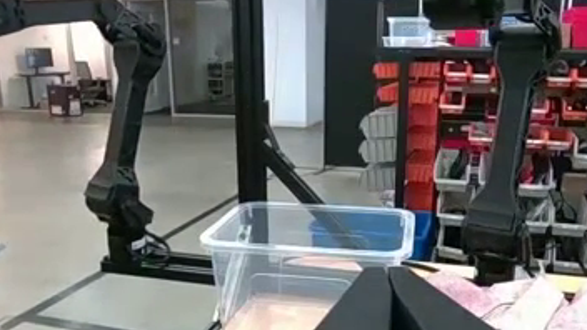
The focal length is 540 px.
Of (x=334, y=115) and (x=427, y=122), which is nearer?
(x=427, y=122)

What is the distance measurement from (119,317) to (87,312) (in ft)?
0.544

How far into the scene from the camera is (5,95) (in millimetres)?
5683

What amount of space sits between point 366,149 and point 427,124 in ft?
1.405

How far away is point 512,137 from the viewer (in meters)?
0.713

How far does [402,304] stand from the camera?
84 mm

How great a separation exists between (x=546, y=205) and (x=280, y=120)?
3895 mm

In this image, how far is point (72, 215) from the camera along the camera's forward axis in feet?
13.281

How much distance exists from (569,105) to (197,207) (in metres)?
2.628

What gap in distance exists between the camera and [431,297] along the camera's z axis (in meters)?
0.085

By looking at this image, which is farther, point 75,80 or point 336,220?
point 75,80

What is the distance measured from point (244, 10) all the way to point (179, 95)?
5175 millimetres

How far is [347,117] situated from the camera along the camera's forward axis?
16.084ft

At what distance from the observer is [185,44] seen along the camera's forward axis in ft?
18.726

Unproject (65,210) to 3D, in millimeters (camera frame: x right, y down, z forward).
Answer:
(-1690, 348, 4136)

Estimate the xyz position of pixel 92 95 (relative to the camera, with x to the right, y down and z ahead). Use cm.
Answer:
(-203.0, -69.4, 569.1)

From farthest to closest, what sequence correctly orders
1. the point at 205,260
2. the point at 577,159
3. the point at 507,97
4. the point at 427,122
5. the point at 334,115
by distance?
1. the point at 334,115
2. the point at 427,122
3. the point at 577,159
4. the point at 205,260
5. the point at 507,97

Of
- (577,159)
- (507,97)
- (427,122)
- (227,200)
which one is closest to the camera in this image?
(507,97)

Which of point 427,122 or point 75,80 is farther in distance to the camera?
point 75,80

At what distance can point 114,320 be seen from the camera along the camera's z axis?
2499mm

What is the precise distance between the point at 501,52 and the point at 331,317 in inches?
28.83

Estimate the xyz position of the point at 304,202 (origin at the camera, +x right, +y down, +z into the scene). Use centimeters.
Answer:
(1.7, 5.6, 79.7)

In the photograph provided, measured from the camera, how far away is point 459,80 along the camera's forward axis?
7.897 ft
